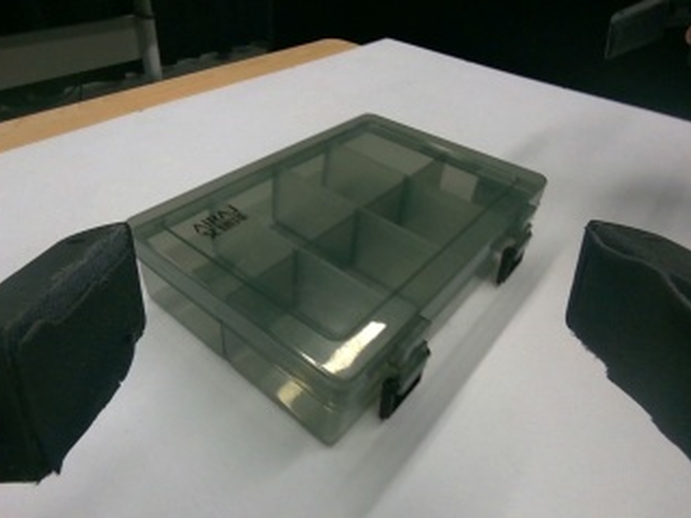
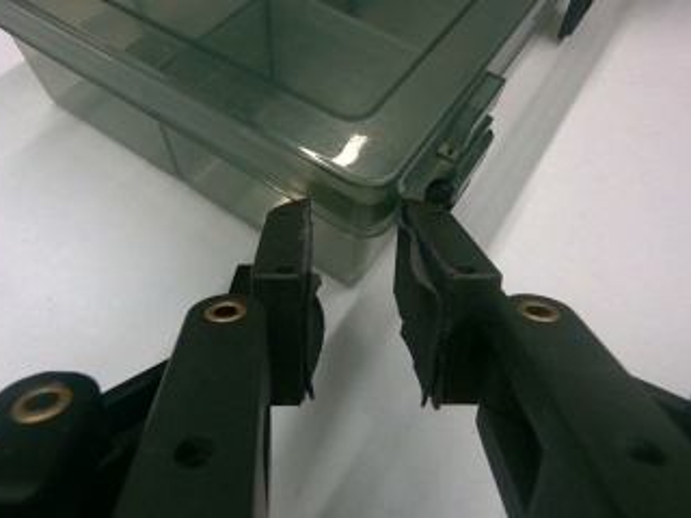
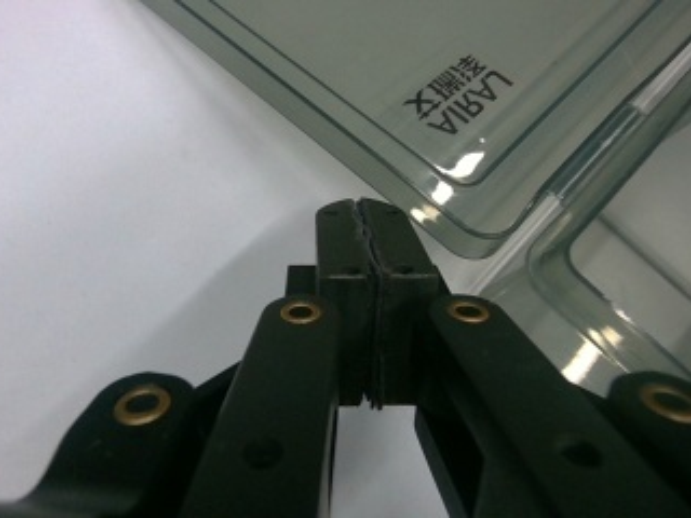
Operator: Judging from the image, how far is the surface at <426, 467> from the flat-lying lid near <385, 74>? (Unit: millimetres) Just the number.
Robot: 103
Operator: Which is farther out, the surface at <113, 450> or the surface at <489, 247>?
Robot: surface at <489, 247>
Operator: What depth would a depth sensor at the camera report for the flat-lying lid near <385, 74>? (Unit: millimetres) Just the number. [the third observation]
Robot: 133
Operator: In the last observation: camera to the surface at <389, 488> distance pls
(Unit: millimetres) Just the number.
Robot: 105
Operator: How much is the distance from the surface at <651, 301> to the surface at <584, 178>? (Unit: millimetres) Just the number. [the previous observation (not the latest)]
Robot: 45
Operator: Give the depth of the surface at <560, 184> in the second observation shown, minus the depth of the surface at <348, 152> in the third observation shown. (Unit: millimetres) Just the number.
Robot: 31
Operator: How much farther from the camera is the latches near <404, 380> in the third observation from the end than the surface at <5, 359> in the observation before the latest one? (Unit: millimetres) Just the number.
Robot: 71
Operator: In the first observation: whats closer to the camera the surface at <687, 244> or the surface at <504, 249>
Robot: surface at <504, 249>
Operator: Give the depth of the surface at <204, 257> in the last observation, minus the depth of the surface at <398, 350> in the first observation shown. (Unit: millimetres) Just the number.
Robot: -64
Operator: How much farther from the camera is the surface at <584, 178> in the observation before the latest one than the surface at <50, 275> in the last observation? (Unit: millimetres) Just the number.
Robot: 50
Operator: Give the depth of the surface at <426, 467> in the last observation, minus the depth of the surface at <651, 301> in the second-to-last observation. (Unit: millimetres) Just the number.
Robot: -28
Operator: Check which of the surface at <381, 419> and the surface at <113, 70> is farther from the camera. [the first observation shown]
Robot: surface at <113, 70>
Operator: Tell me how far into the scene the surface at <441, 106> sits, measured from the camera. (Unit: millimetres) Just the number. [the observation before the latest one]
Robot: 104
